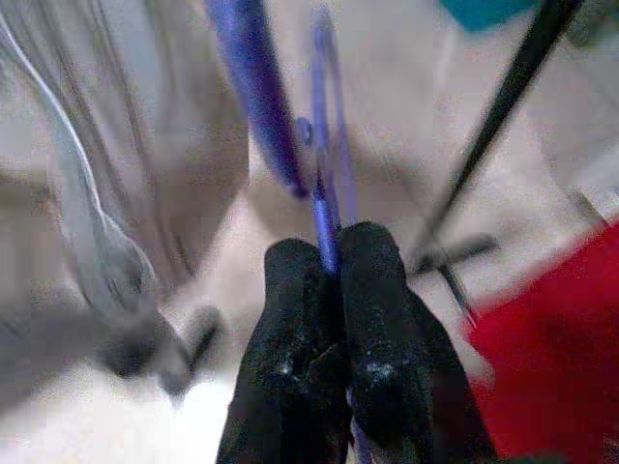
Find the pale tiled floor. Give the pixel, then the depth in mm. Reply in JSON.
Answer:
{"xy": [387, 174], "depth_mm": 916}

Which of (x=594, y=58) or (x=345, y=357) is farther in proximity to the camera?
(x=594, y=58)

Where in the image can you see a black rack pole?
[503,107]

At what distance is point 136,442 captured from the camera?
2.595 feet

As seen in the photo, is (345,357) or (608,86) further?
(608,86)

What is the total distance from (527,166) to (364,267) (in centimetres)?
96.6

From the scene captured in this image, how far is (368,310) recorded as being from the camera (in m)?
0.064

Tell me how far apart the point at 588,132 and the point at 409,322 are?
108.2cm

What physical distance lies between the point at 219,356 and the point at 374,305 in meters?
0.798

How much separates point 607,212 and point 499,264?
0.722 ft

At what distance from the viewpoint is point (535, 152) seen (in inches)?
35.59

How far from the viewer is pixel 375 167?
3.038ft

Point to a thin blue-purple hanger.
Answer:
[324,185]

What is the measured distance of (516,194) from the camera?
2.857ft

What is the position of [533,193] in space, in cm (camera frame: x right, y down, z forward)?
(49.9, -7.9, 86.8)

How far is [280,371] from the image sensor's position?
0.060m

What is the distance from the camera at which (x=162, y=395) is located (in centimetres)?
80.3

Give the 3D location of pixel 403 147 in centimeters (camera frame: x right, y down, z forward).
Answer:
(22.4, -19.8, 94.0)

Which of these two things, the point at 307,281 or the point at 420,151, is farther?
the point at 420,151

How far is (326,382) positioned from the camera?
2.51 inches
